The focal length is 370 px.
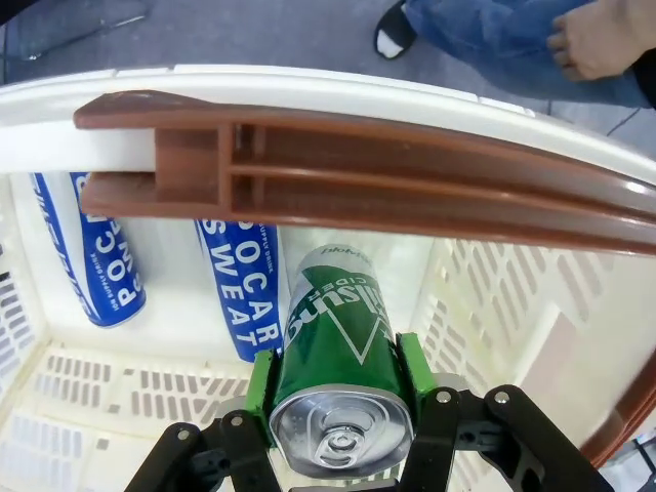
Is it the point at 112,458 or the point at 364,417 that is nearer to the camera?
the point at 364,417

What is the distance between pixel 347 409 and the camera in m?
0.109

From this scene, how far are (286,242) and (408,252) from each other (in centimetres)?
9.3

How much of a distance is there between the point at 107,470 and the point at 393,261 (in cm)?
27.2

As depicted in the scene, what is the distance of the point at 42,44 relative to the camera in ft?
2.486

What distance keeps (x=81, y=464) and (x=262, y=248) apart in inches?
8.55

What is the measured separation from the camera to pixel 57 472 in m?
0.191

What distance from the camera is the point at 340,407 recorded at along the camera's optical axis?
10.8 cm

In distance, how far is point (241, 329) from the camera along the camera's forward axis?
0.240 metres

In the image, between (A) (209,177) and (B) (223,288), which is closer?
(A) (209,177)

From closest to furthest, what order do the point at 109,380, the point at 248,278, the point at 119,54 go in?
the point at 248,278 < the point at 109,380 < the point at 119,54

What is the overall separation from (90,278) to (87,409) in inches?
5.07

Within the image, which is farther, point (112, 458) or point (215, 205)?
point (112, 458)

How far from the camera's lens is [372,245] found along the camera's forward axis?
0.891ft

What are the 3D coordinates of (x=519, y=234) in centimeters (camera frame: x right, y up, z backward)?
(6.6, 0.7, -11.2)

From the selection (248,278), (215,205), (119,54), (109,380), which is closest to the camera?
(215,205)

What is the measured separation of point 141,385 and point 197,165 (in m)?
0.257

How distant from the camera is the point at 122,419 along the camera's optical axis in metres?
0.251

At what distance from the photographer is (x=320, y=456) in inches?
4.45

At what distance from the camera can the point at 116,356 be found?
297mm

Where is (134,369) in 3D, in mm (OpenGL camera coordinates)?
(-168, -104, -295)

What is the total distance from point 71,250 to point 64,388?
0.503 feet

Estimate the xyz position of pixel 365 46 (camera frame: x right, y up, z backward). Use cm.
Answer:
(11.9, 56.8, -90.7)
